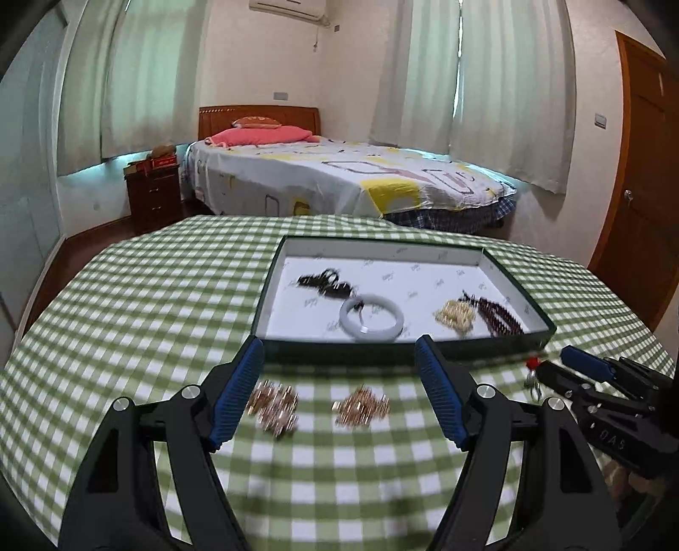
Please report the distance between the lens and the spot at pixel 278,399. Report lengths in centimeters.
17.8 cm

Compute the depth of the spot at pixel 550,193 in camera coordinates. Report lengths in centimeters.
123.5 cm

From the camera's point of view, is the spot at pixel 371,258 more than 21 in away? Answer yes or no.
no

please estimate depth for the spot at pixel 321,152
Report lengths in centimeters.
119.9 cm

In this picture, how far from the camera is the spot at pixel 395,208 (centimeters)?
66.6 cm

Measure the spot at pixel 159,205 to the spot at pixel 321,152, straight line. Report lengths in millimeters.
1387 mm

